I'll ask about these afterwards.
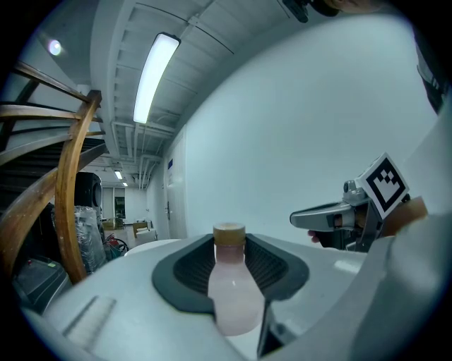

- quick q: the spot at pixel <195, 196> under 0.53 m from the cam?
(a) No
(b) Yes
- a
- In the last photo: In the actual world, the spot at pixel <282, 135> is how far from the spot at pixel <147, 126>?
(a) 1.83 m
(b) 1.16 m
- a
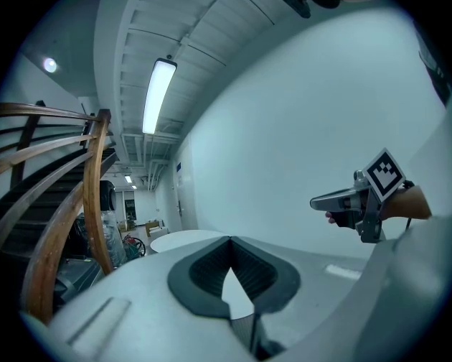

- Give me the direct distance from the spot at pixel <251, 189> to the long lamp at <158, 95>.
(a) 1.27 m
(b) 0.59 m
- a
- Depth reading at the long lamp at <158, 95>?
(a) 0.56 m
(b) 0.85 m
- b
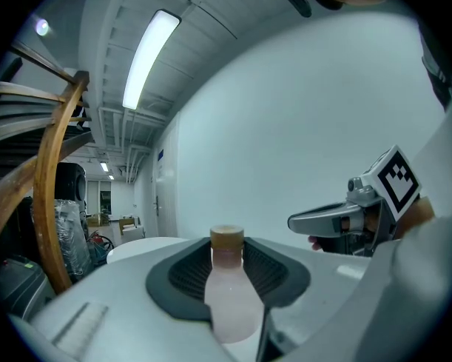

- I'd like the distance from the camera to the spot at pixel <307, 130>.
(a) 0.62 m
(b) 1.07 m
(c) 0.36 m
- c
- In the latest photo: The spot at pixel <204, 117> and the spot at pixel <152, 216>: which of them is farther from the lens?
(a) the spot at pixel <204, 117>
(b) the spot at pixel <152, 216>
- b
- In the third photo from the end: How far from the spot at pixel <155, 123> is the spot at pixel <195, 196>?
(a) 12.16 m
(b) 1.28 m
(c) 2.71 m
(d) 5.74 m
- b
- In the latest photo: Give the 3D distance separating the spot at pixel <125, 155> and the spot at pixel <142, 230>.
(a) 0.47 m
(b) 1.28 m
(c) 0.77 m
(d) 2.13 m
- d
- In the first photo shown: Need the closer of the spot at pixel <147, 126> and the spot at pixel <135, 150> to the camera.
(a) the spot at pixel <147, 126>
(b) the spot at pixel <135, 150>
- a
